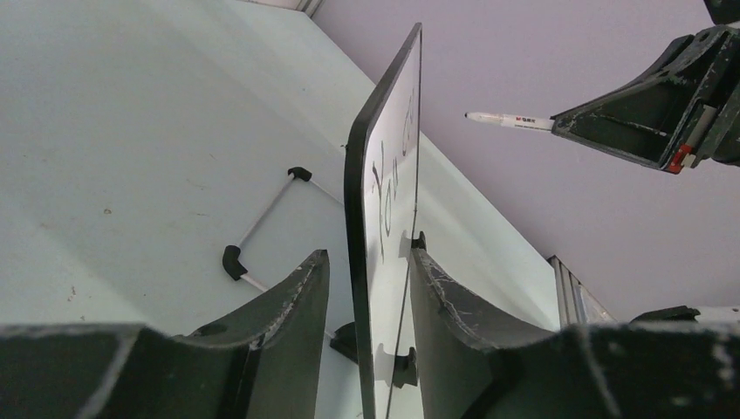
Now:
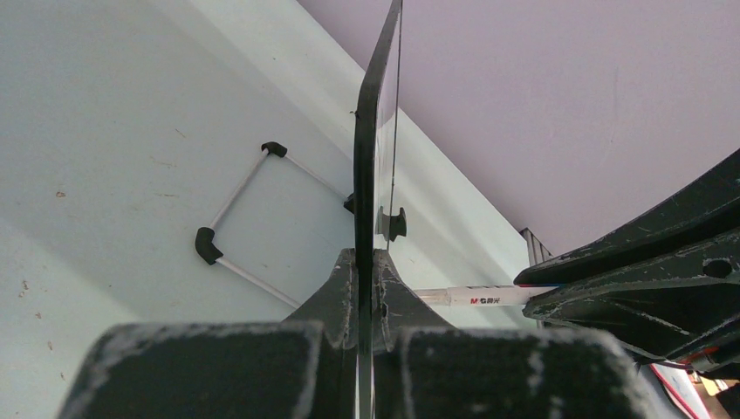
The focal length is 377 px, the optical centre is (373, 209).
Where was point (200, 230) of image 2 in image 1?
[227, 247]
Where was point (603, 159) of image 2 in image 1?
[633, 185]
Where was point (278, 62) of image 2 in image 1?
[307, 92]
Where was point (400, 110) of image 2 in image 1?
[422, 134]
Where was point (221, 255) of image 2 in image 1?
[245, 271]
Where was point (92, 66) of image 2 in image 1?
[141, 99]
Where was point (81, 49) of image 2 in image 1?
[132, 84]
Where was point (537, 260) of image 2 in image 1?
[566, 290]
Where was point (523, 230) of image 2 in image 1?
[550, 258]
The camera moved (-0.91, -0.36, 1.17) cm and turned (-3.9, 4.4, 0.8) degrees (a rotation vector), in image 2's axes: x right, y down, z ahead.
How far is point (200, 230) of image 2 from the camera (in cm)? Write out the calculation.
Match in image 1: (227, 247)
Lens distortion: small
With the camera's turn undone = (227, 247) rotated by (3.9, -4.4, -0.8) degrees = (194, 224)
Disparity in x = 194 - 200 = -6 px, too small to triangulate
Depth by eye ≈ 25.2 cm
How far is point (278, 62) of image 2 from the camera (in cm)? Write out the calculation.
Match in image 1: (307, 92)
Lens distortion: small
With the camera's turn undone = (307, 92) rotated by (3.9, -4.4, -0.8) degrees = (273, 62)
Disparity in x = 273 - 278 = -5 px, too small to triangulate
Depth by eye ≈ 49.0 cm
